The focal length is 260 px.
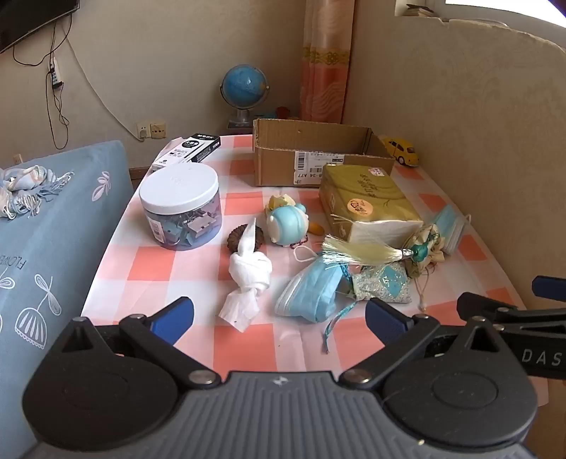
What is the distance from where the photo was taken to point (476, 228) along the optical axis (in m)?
0.371

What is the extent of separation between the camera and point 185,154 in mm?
459

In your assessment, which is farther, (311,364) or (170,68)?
(170,68)

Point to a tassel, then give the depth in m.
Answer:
[424, 247], 0.247 m

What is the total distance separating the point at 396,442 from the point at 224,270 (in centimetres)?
26.7

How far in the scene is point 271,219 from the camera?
0.298m

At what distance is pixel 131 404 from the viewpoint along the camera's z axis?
44mm

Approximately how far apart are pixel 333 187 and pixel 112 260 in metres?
0.300

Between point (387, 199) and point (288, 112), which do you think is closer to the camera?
point (387, 199)

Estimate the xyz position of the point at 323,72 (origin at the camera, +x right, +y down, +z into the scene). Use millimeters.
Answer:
(157, -600, 811)

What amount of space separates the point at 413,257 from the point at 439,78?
0.436m

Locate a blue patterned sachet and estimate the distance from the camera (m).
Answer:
(383, 282), 0.253 m

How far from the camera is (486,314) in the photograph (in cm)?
11.1

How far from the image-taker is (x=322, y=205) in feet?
1.262

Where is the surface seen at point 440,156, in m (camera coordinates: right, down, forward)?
(0.333, -0.168, 0.455)

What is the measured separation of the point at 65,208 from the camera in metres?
0.527

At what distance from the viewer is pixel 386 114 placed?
64.6 centimetres

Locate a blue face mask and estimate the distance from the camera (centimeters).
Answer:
[311, 289], 23.7 centimeters

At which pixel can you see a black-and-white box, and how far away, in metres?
(187,149), 0.474 metres

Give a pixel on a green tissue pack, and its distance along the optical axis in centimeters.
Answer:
[371,200], 29.5 centimeters

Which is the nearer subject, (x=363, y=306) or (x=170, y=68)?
(x=363, y=306)

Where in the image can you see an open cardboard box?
(317, 155)

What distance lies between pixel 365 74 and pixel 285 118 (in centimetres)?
54.3
